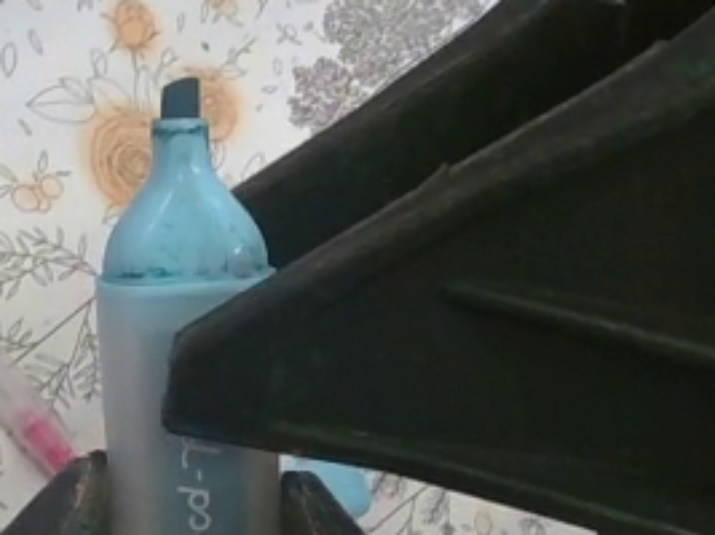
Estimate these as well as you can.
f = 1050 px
### Is pixel x=542, y=89 out past 0.3m from the camera? True or false?
False

### Between pixel x=416, y=145 and pixel x=245, y=488, which is further from where the shot was taken?
Pixel x=416, y=145

### Give me the depth of pixel x=186, y=421.
Roughly 0.122m

### How far is pixel x=180, y=410 from where the picture was taken?
Roughly 0.121m

### What distance is pixel x=333, y=57 from the camera at?
Roughly 0.449m

### Checking: how far is pixel x=625, y=156 from my camera right now?
Roughly 0.121m

